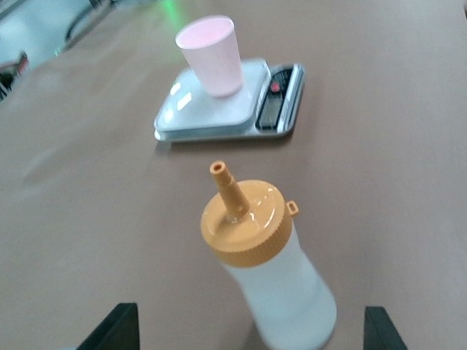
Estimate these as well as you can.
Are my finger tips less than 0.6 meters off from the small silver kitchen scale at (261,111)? yes
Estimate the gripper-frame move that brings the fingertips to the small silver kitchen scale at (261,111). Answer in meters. left 0.011 meters / up 0.101 meters / forward 0.367 meters
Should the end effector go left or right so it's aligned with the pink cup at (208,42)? left
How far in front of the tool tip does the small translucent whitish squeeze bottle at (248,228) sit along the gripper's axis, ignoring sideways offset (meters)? 0.057 meters
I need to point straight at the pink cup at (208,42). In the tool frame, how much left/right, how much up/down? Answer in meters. left 0.080 meters / up 0.190 meters
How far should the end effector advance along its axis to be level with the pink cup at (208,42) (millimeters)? 367 millimeters
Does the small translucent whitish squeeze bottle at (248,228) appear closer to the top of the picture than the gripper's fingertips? yes
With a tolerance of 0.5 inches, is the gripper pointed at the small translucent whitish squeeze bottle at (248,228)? no
